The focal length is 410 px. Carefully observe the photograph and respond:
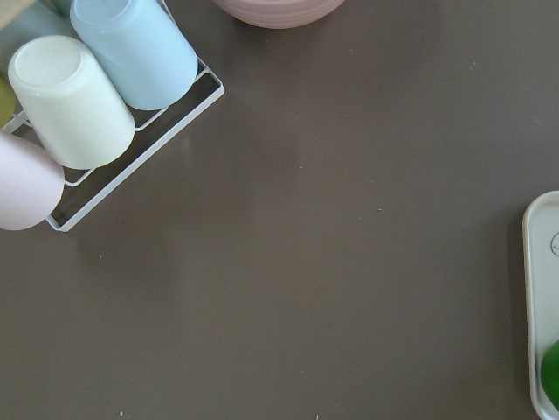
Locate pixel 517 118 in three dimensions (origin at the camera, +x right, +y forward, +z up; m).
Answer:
(0.239, 0.408, 0.094)

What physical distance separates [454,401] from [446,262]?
126 millimetres

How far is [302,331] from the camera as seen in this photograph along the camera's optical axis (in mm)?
389

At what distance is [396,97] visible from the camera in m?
0.42

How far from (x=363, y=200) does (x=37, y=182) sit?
0.29 m

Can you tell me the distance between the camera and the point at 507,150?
0.40 m

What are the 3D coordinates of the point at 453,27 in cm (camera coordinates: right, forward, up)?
(18.3, 42.7, 19.4)

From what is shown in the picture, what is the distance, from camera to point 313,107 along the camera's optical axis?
0.42m

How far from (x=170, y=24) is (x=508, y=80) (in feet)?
1.10

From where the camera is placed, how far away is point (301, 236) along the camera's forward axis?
1.322 ft

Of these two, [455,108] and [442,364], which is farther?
[455,108]

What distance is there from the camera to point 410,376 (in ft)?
1.24

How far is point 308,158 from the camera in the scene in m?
0.41

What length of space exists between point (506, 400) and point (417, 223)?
17.8 cm

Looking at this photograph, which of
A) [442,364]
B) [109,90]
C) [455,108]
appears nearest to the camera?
[109,90]

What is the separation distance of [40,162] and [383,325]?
1.077ft

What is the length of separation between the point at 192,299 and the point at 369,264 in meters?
0.18

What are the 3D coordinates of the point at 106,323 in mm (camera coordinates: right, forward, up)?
(-172, 401, -109)

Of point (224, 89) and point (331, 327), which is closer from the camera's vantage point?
point (331, 327)

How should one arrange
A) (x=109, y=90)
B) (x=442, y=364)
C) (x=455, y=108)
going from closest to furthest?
(x=109, y=90) < (x=442, y=364) < (x=455, y=108)

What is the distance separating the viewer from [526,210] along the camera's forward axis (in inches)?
15.10

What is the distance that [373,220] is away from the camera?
0.40m

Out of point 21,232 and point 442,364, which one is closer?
point 442,364
